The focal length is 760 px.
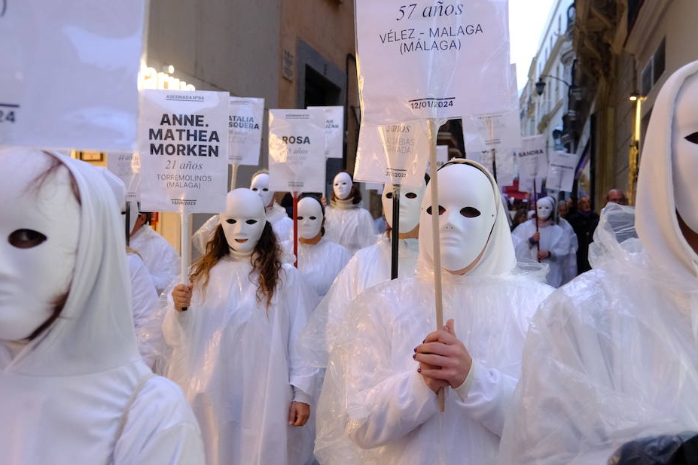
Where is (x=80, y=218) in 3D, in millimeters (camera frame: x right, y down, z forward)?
(-531, -27, 1557)

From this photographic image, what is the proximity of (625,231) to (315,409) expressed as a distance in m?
3.20

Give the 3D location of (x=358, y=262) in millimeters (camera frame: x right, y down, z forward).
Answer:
(64, 193, 4849)

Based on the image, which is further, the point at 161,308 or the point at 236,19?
the point at 236,19

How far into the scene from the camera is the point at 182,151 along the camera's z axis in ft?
14.7

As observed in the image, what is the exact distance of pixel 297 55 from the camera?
1467 cm

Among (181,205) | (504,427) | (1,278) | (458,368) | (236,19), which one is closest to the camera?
(1,278)

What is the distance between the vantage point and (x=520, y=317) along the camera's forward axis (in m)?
2.79

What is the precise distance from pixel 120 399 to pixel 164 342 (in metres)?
3.06

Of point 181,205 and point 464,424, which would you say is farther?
point 181,205

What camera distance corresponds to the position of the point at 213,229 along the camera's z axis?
561 cm

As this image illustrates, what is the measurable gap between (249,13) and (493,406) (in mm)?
10955

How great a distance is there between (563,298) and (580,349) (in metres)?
0.15

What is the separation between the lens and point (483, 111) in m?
2.68

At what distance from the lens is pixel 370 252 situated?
4927 millimetres

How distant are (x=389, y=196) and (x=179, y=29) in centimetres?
565

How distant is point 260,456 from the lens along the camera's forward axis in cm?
437

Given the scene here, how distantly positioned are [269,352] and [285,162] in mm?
2308

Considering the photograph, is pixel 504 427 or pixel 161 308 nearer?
pixel 504 427

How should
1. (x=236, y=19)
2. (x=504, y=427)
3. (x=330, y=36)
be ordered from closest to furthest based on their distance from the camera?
(x=504, y=427), (x=236, y=19), (x=330, y=36)

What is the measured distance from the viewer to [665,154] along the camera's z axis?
173 cm

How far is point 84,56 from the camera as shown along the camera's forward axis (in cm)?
140

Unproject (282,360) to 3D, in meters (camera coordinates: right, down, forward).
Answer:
(-0.39, 0.75, 4.51)
